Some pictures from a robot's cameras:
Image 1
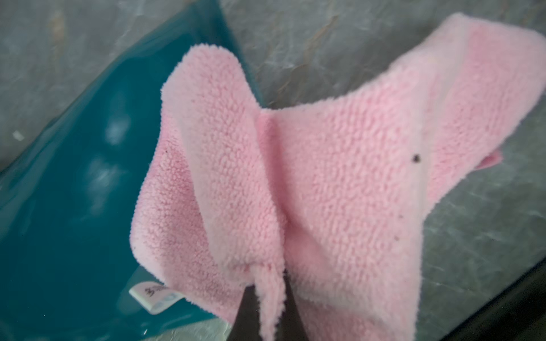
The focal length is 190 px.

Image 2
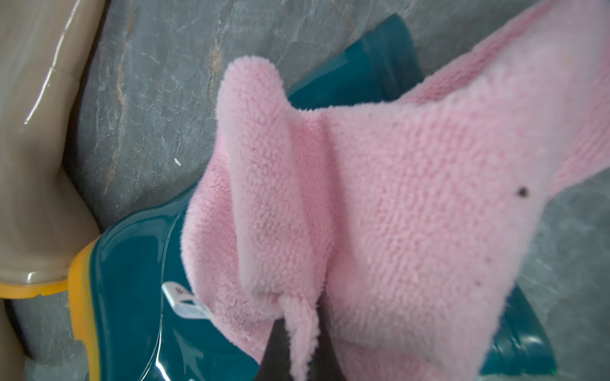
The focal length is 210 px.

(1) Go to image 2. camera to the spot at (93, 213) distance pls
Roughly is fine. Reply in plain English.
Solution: That's 24 cm.
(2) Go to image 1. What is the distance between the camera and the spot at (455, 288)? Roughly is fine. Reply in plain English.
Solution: Somewhere near 13 cm.
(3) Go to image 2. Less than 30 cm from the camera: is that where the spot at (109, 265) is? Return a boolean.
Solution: True
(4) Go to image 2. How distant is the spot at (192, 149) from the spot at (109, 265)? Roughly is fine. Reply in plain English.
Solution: My estimate is 10 cm.
